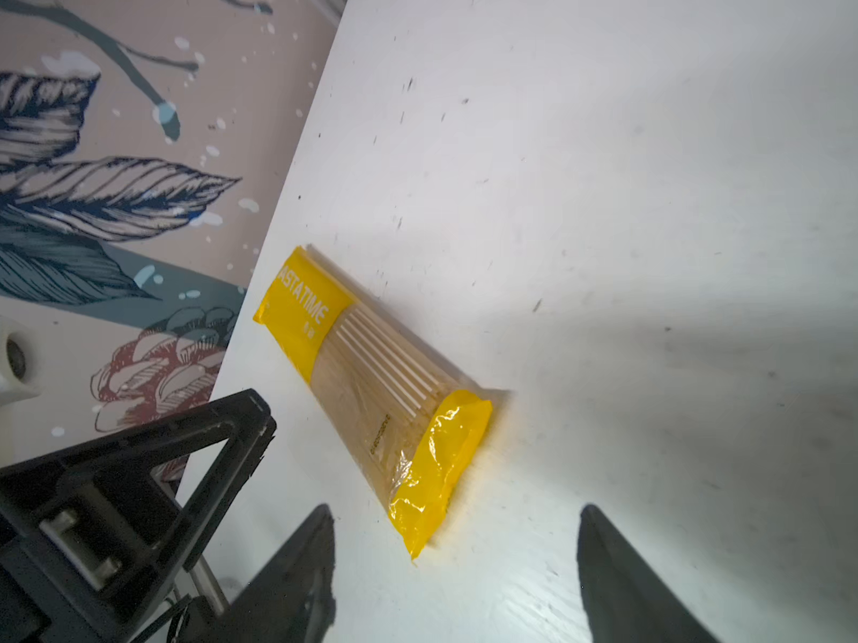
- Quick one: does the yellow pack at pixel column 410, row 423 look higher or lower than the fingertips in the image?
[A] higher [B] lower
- [A] higher
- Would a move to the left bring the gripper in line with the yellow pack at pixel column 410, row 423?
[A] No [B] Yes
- [B] Yes
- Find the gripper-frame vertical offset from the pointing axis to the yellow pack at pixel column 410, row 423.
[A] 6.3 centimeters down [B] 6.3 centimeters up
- [A] 6.3 centimeters down
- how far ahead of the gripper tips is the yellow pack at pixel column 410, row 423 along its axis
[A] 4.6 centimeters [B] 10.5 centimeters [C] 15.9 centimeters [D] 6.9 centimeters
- [B] 10.5 centimeters
